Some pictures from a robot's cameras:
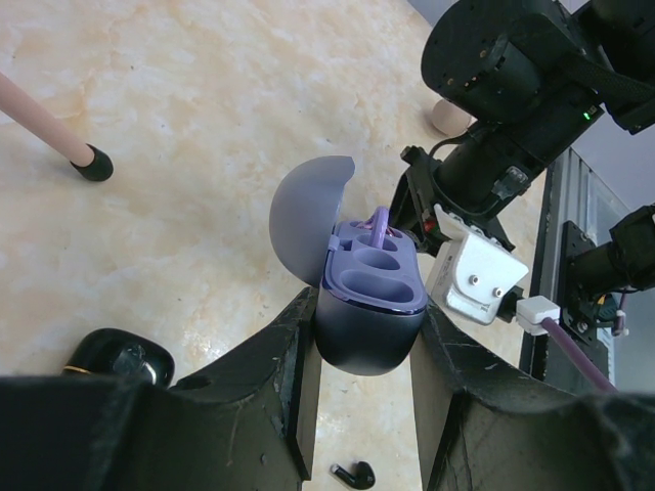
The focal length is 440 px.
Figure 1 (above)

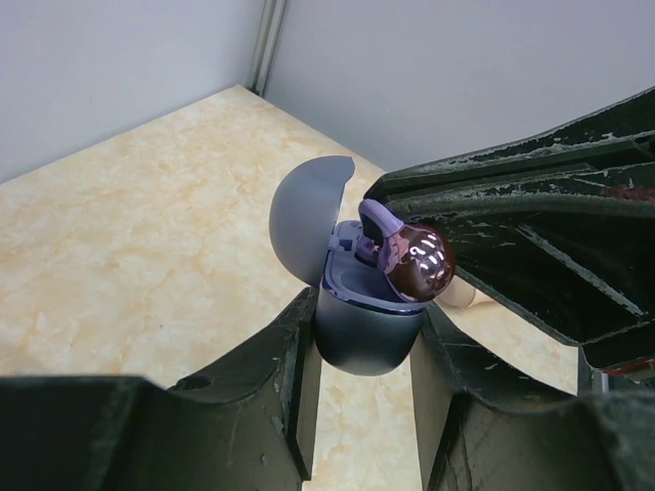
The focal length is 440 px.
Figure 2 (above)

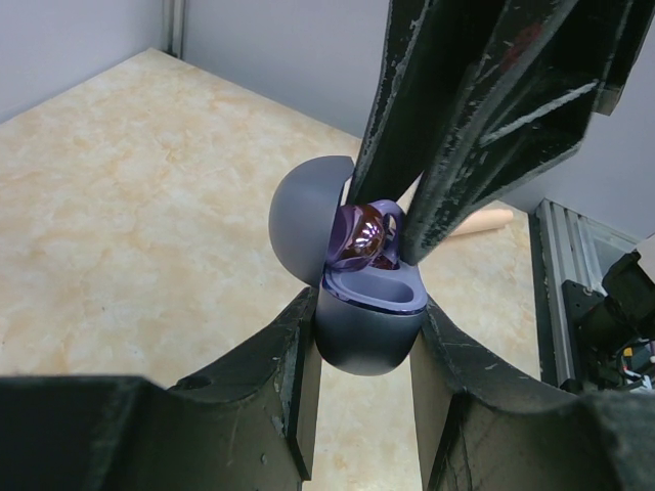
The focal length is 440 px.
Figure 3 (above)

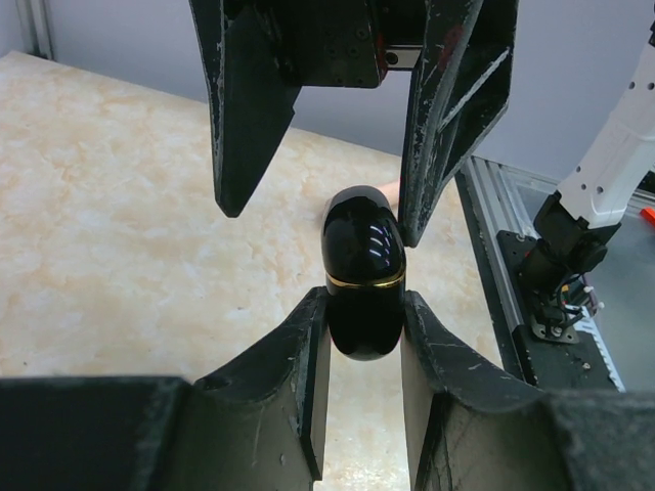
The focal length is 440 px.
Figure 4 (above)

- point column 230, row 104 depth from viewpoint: 0.159m
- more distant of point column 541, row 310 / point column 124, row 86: Point column 124, row 86
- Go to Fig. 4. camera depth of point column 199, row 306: 0.454m
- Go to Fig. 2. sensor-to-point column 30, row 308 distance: 0.419m
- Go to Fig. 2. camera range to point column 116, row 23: 0.525m
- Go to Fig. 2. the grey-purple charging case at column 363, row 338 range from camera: 0.105m
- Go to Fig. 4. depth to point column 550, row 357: 0.516m
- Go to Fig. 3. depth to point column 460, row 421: 0.070m
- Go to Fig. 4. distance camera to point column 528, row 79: 0.723m
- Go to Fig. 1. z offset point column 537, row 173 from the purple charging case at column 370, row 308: 0.189m
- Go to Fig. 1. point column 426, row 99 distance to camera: 0.579m
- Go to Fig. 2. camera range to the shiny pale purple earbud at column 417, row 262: 0.103m
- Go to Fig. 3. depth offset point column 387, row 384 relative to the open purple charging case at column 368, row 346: 0.340m
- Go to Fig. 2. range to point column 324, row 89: 0.818m
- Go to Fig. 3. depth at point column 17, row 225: 0.459m
